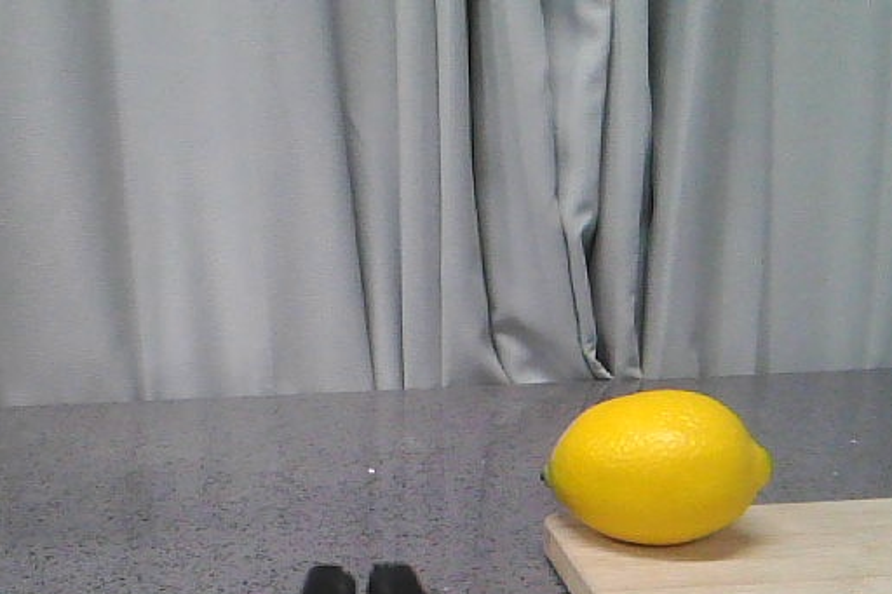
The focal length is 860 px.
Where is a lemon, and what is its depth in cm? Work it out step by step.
Location: (659, 465)
Edge pixels: (595, 531), (722, 404)
Size in pixels = √((722 − 595)² + (531 − 404)²) = 180 px
Actual size ≈ 7.5 cm
Depth = focal length × actual size / size in pixels = 860 × 7.5 / 180 = 35.8 cm
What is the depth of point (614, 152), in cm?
68.8
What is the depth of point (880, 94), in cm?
71.6
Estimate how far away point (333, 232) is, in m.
0.702
